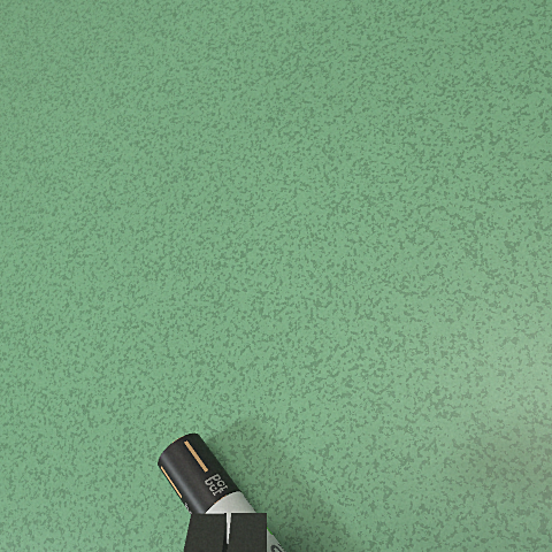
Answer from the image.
What two moves in the plane at right angles to the fingers would put the TCP in line with the spot at <100, 179>? Give it in inches.
Answer: 2.3 inches left / 2.5 inches up.
Relative to the gripper, how far over to the left or right is the battery located at <205, 482>? Give it in inches.
Answer: 0.3 inches left.
Would you say the spot at <374, 519> is left or right of the gripper?
Answer: Right.
From where this photo was taken, how far away is the battery located at <205, 482>? Give it in inches.
Answer: About 6.4 inches.
What's the depth of the spot at <374, 519> in this frame? Give it in inches.
Answer: About 6.2 inches.
